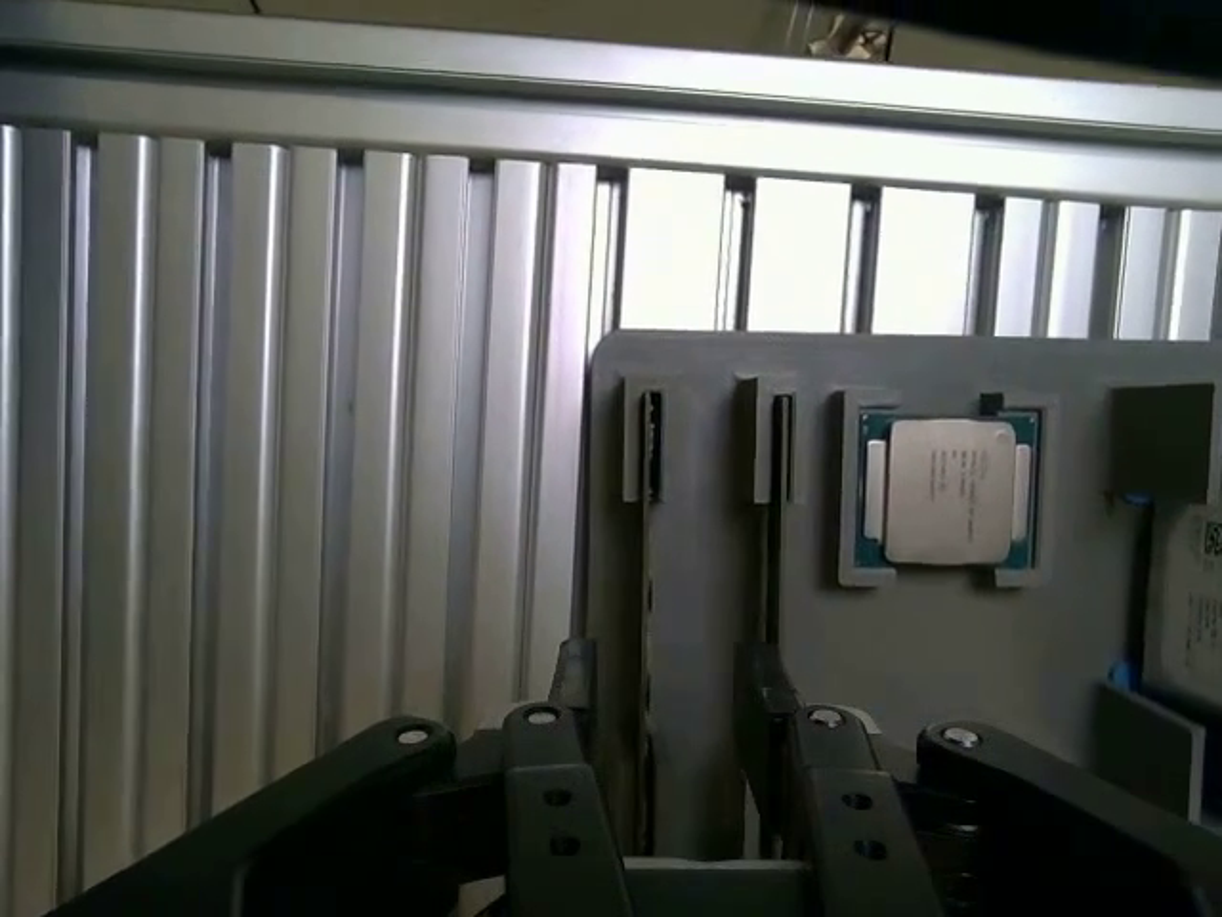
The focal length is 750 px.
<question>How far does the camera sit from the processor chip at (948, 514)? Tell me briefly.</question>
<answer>Around 21.9 cm.</answer>
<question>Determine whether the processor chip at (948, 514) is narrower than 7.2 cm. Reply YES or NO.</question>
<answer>YES.</answer>
